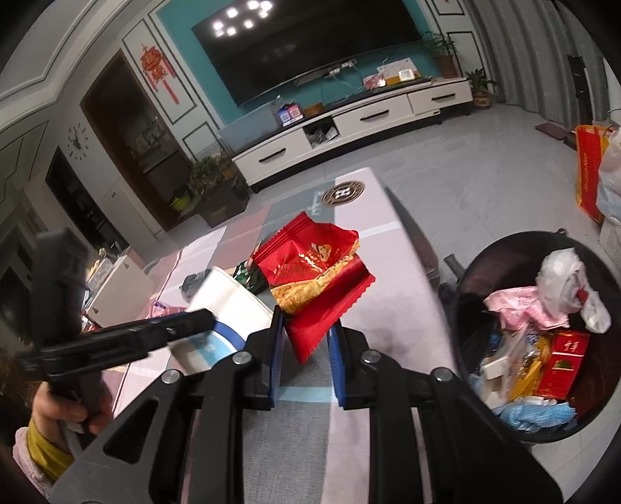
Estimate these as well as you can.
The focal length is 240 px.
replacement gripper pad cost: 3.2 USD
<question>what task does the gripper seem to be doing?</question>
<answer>Clearing trash off the table</answer>
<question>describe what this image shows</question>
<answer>A gripper holds a red and gold wrapper over a cloth-covered table in a living room, with a filled black bin to the right and a TV on the far wall.</answer>
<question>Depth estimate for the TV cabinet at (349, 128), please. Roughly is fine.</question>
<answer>The photo places the TV cabinet at (349, 128) at a depth of 1.6 m.</answer>
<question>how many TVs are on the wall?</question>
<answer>One TV</answer>
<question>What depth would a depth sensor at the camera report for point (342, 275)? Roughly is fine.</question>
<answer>Measured from the camera, point (342, 275) is 0.1 m away.</answer>
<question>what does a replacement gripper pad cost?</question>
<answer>A replacement gripper pad costs 3.2 USD.</answer>
